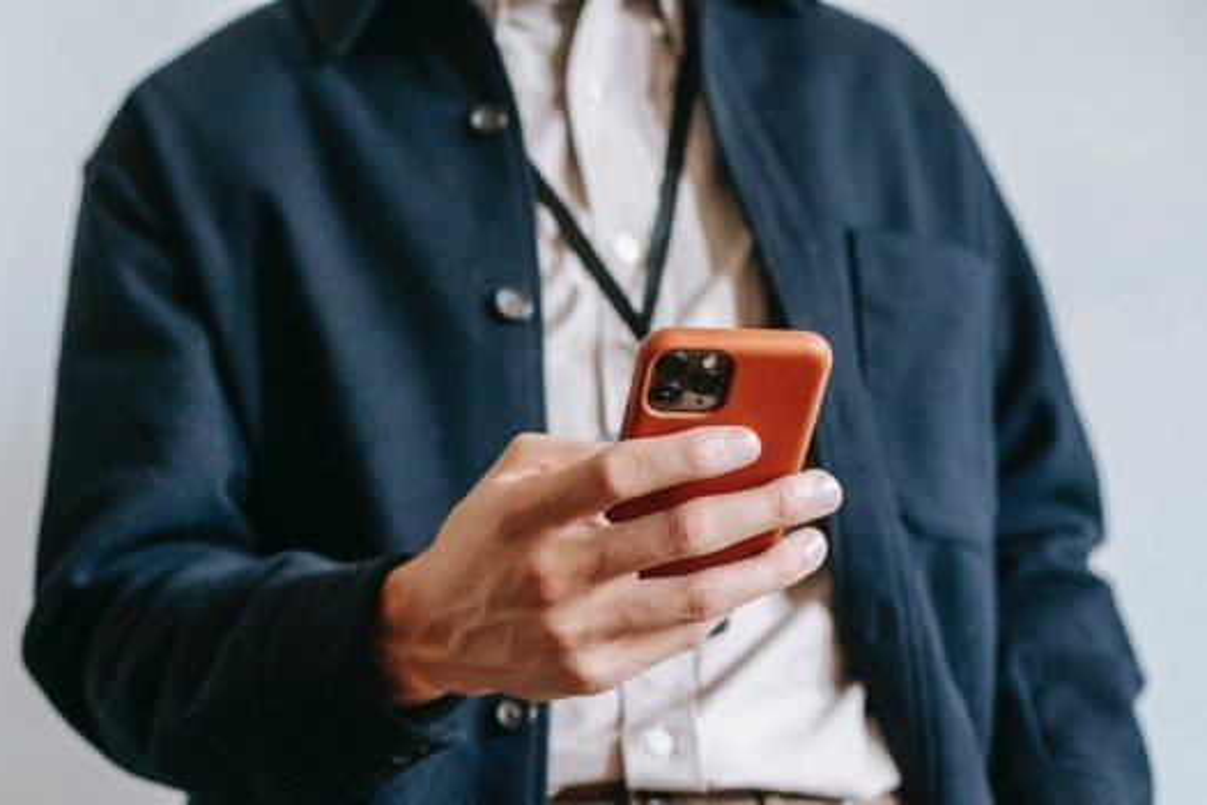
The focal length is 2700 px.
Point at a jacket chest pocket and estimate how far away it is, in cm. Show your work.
Location: (929, 378)
Endpoints: (904, 235), (957, 541)
Size in pixels = √((957 − 904)² + (541 − 235)²) = 311 px
Real size ≈ 16.9 cm
Depth = focal length × real size ÷ size in pixels = 2700 × 16.9 ÷ 311 = 146.7 cm
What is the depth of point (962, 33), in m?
1.900
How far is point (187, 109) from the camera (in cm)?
148.5
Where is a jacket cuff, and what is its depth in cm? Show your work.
Location: (346, 686)
Endpoints: (316, 576), (373, 787)
Size in pixels = √((373 − 316)² + (787 − 576)²) = 219 px
Real size ≈ 9.7 cm
Depth = focal length × real size ÷ size in pixels = 2700 × 9.7 ÷ 219 = 119.6 cm
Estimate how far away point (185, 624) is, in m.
1.286
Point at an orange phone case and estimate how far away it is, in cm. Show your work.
Location: (748, 403)
Endpoints: (644, 576), (785, 330)
Size in pixels = √((785 − 644)² + (576 − 330)²) = 284 px
Real size ≈ 11.0 cm
Depth = focal length × real size ÷ size in pixels = 2700 × 11.0 ÷ 284 = 104.6 cm
